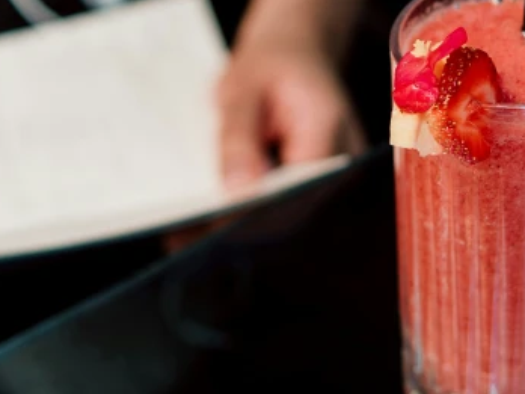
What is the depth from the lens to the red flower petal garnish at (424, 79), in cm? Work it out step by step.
Edges: (458, 27), (414, 114)
Actual size across the view ~ 3.7 cm
Size in the image = sqrt((458 - 414)**2 + (114 - 27)**2) = 97 px
Focal length ~ 1240 px
Distance = focal length * actual size / size in the image = 1240 * 3.7 / 97 = 47.3 cm
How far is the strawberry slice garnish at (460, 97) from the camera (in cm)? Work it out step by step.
Edges: (476, 48), (454, 156)
Actual size across the view ~ 4.0 cm
Size in the image = sqrt((476 - 454)**2 + (156 - 48)**2) = 110 px
Distance = focal length * actual size / size in the image = 1240 * 4.0 / 110 = 45.1 cm
